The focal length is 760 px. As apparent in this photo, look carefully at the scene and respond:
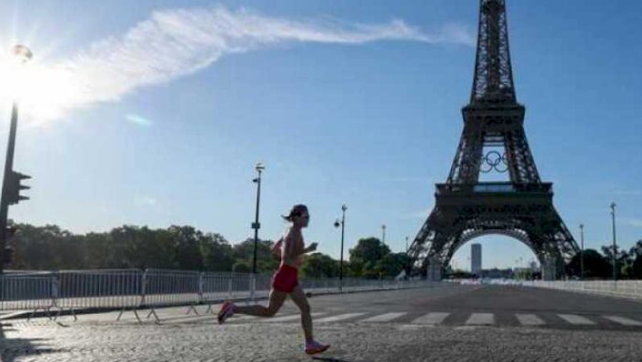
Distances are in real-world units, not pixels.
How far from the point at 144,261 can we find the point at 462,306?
59.8 meters

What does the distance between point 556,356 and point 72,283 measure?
12.0 metres

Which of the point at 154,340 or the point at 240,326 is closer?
the point at 154,340

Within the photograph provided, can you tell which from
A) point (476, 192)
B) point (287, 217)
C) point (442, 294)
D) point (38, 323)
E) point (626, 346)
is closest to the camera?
point (287, 217)

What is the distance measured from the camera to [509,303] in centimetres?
2743

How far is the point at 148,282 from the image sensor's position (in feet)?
63.3

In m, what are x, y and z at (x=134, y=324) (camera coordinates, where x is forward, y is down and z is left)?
(13.68, 2.54, 3.32)

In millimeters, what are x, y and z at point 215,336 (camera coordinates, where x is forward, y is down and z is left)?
(10676, 2167, 1458)

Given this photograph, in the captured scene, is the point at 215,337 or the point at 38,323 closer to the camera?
the point at 215,337

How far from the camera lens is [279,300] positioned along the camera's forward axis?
7.91 m

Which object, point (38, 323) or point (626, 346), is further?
point (38, 323)

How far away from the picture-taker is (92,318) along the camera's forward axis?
15.6 metres

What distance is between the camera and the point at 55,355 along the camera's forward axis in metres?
8.23

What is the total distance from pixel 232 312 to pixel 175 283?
1249cm

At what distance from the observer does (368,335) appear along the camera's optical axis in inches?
443

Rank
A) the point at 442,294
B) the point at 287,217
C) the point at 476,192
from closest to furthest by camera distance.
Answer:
the point at 287,217
the point at 442,294
the point at 476,192

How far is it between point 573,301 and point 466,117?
44249mm

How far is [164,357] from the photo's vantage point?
7991 millimetres

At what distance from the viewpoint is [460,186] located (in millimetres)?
71867

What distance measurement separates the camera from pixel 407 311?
19.8 metres

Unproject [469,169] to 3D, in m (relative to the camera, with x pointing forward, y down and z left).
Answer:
(73.20, -1.11, -14.48)

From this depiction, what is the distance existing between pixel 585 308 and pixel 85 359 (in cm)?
1876

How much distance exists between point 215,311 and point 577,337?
10.4 m
